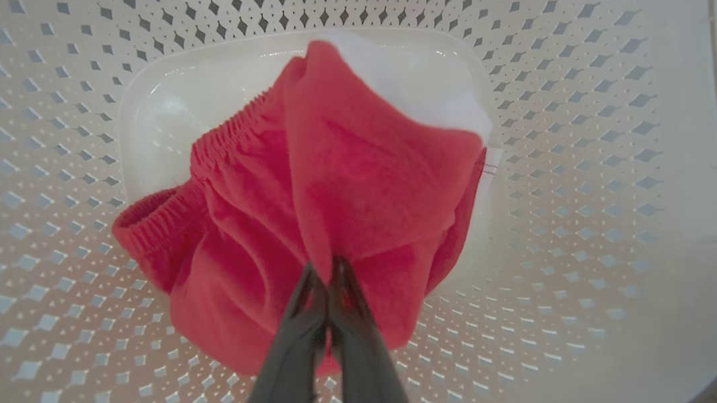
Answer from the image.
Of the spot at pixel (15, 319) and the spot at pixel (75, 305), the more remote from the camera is the spot at pixel (75, 305).
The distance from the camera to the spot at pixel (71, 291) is 15.2 centimeters.
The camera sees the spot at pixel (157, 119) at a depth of 18.6 centimeters.
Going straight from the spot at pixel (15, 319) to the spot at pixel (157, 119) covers 12.1 centimeters.
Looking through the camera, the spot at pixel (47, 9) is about 14.9 centimeters away.
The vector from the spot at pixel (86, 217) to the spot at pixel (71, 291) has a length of 4.3 centimeters.
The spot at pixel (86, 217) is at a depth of 17.2 centimeters.
